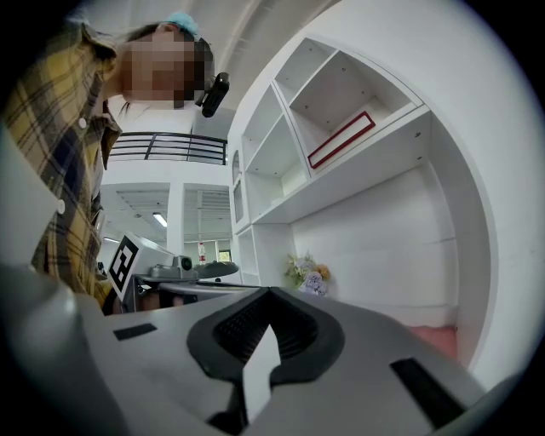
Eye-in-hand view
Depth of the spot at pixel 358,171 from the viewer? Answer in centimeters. Estimated at 27.1 centimeters.
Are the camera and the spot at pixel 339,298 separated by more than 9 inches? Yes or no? Yes
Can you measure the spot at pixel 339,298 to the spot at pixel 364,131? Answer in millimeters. It comes to 589 millimeters.
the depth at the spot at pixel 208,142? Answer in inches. Its depth is about 94.0 inches.
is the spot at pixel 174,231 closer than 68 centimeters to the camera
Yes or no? No
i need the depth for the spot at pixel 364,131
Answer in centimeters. About 18.0 centimeters from the camera.
